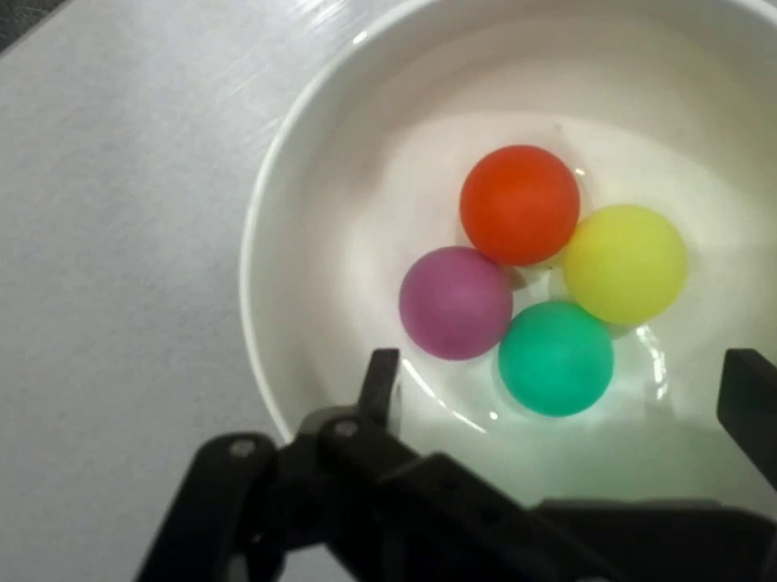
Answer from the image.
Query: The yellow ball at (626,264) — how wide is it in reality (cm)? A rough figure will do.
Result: about 4 cm
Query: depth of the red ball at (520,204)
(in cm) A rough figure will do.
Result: about 18 cm
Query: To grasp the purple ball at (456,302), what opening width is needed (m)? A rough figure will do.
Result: about 0.04 m
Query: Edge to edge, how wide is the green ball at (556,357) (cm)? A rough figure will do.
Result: about 4 cm
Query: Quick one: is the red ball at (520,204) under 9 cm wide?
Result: yes
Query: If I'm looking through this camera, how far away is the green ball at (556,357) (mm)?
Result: about 188 mm
